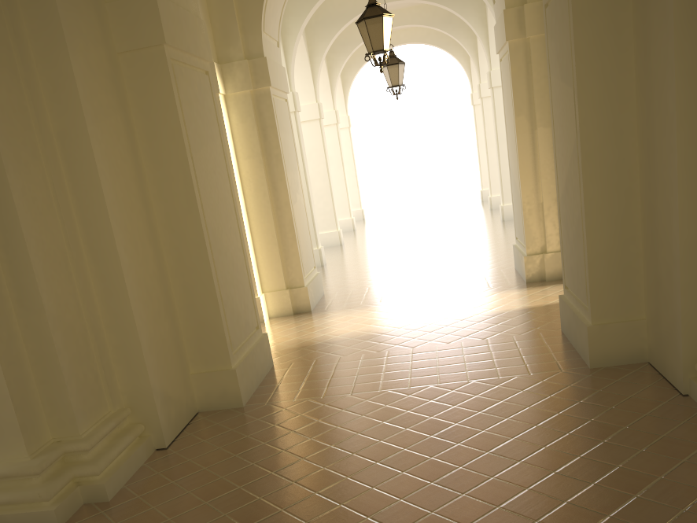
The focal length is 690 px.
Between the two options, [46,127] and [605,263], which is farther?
[605,263]

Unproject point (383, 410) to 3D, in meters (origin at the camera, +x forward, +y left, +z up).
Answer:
(6.34, -0.33, -1.39)

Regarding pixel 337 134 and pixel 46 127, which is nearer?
pixel 46 127

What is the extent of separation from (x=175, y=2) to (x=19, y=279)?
3.38 metres

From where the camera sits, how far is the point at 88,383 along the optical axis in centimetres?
572

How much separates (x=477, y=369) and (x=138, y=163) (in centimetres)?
395

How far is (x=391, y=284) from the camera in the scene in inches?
505

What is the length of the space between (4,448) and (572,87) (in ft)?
18.7

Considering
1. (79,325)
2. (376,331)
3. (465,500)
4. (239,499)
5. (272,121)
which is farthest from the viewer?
(272,121)

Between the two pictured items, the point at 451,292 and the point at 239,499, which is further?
the point at 451,292

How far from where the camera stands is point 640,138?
20.5 ft

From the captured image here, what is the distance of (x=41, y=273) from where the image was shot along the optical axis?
5.35 m

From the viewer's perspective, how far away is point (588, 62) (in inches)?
247

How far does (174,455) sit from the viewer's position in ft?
19.7

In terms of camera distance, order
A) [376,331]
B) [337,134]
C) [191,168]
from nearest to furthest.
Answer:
[191,168], [376,331], [337,134]

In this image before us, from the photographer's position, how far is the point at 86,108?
19.3 feet

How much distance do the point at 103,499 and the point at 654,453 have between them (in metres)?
4.17

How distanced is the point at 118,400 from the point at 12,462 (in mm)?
1139

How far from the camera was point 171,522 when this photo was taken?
4.74 m

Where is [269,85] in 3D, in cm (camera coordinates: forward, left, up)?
(1104, 122, 267)

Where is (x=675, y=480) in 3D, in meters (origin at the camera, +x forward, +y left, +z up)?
(4.29, -2.09, -1.40)

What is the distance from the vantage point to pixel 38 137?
567 centimetres

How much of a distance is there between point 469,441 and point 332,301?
6.87m
